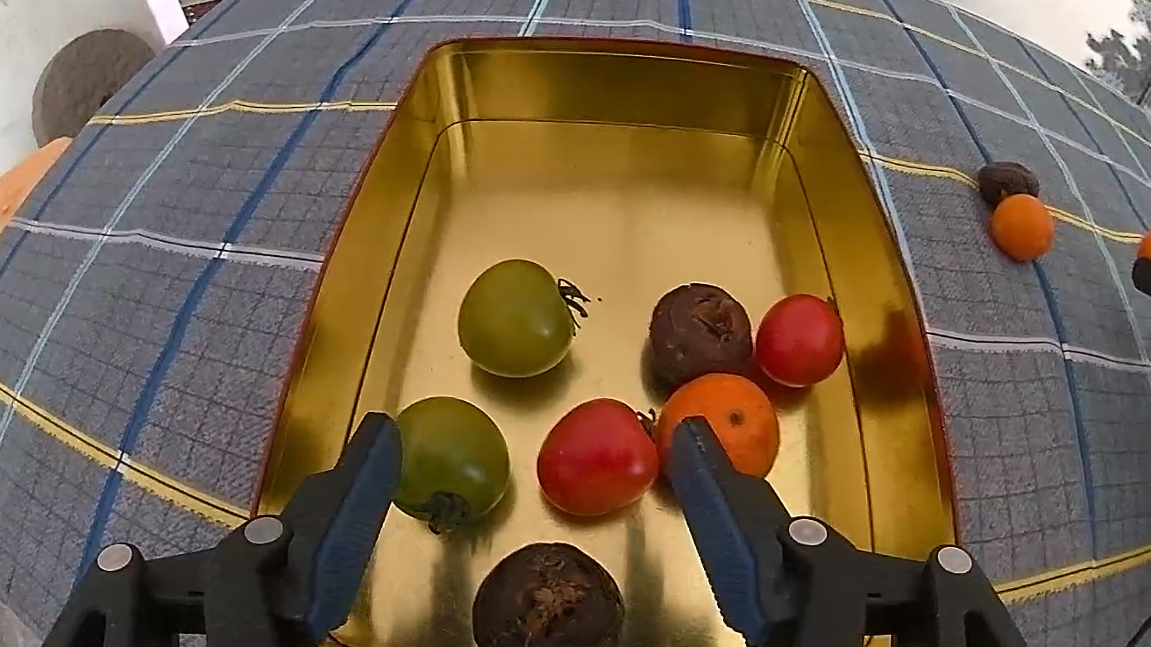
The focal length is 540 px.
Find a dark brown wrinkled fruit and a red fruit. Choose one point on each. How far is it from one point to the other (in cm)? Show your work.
Dark brown wrinkled fruit: pixel (547, 613), depth ≈ 11.1 cm
Red fruit: pixel (596, 463), depth ≈ 13.6 cm
Offset across the image ≈ 3.4 cm
Depth offset = 13.6 - 11.1 = 2.5 cm
Total distance = sqrt(offset across the image^2 + depth offset^2) = sqrt(3.4^2 + 2.5^2) = 4.2 cm
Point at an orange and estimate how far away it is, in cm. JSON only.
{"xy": [742, 415], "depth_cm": 13.8}
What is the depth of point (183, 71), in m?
0.339
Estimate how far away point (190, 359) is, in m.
0.189
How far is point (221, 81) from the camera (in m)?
0.320
